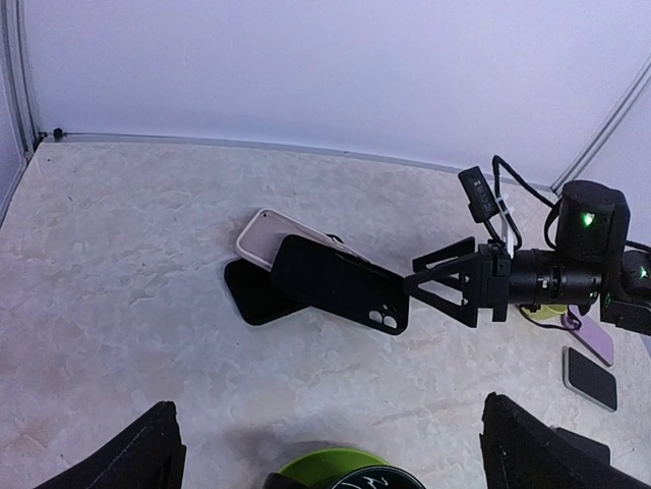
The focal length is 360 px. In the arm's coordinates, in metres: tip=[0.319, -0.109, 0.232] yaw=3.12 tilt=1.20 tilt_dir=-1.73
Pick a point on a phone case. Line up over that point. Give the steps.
Phone case: pixel (333, 280)
Where the gripper would land: (248, 476)
Offset right in the picture ≈ 0.068 m
Offset up in the picture ≈ 0.196 m
Picture right, in the arm's axes = (cos(yaw), sin(yaw)) = (cos(3.12), sin(3.12)) = (-1.000, 0.022)
Picture up, in the arm's axes = (-sin(yaw), cos(yaw)) = (-0.022, -1.000)
Move = offset right × picture right + offset up × picture up = 0.068 × (-1.000, 0.022) + 0.196 × (-0.022, -1.000) = (-0.072, -0.195) m
Goal = tip + move = (0.319, -0.109) + (-0.072, -0.195) = (0.247, -0.304) m
Length of the move = √((-0.072)² + (-0.195)²) = 0.208 m
Lined up before the move (within 0.02 m)? 0.208 ≥ 0.02, so no
